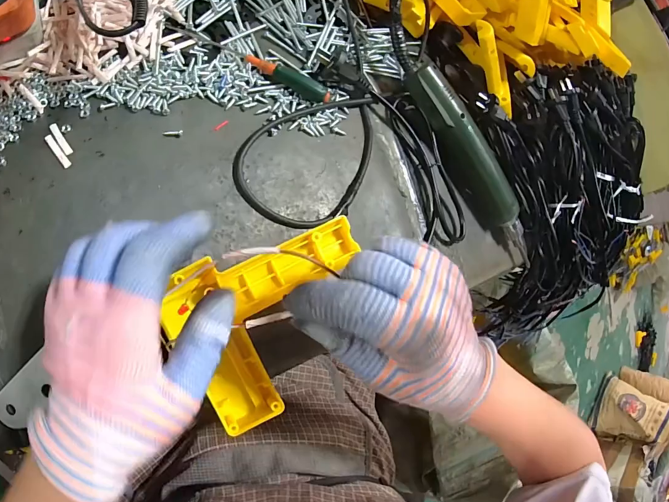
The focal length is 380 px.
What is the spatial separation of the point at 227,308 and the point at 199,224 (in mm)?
42

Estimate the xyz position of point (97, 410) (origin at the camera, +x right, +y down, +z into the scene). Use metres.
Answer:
(-0.095, 0.065, 0.123)

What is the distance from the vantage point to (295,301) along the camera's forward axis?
19.9cm

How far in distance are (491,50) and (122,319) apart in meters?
0.411

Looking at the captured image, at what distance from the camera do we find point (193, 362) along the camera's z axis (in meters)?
0.155

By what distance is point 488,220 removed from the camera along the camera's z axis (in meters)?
0.402

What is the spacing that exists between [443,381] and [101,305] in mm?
172

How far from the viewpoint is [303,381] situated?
1.359 feet

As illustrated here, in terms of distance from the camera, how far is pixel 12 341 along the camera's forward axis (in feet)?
0.591

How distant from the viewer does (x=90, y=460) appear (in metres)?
0.120

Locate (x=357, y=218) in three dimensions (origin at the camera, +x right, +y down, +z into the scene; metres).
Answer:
(0.020, -0.027, 0.320)

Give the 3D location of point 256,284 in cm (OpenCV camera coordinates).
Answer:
(-5.2, 2.2, 25.2)

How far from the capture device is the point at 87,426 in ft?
0.400

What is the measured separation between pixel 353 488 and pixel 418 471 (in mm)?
484

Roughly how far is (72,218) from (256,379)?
0.172 metres

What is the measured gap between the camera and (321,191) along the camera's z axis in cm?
30.6

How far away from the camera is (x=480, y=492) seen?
1.793 feet

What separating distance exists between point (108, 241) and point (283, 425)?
0.257 meters
